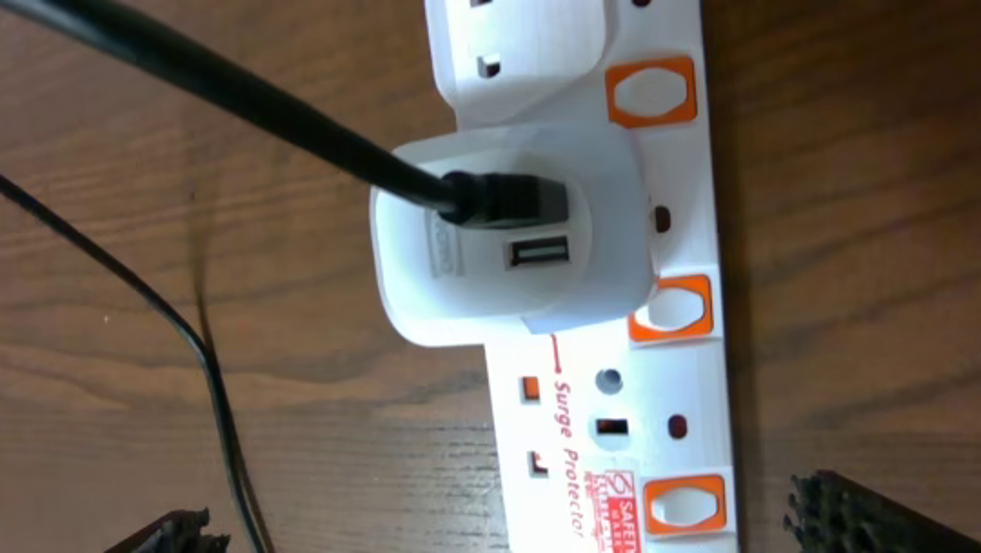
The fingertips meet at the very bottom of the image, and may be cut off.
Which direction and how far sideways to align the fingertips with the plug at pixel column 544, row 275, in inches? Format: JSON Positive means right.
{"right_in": 0.5}
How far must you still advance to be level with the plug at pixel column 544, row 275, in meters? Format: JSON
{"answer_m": 0.048}
